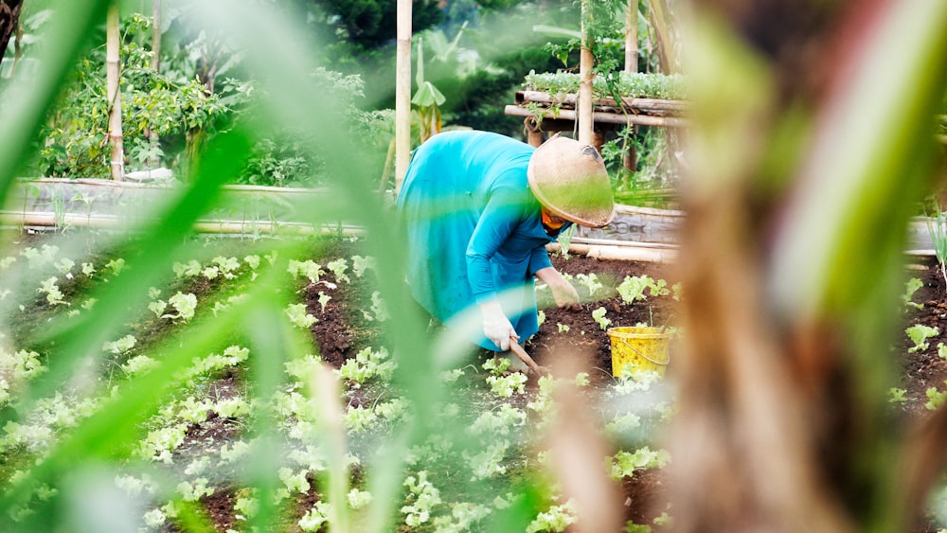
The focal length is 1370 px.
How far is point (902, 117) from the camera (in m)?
2.069
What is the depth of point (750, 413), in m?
2.082
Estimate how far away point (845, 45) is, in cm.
207.1
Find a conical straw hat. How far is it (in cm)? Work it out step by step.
Pixel: (572, 182)
Opposite edges: (540, 146), (607, 222)
Span in the image = √((607 - 540)² + (222 - 146)²) = 101 px
Actual span ≈ 34.9 cm
Distance = focal length · actual span / span in the image = 1370 · 34.9 / 101 = 473.4 cm
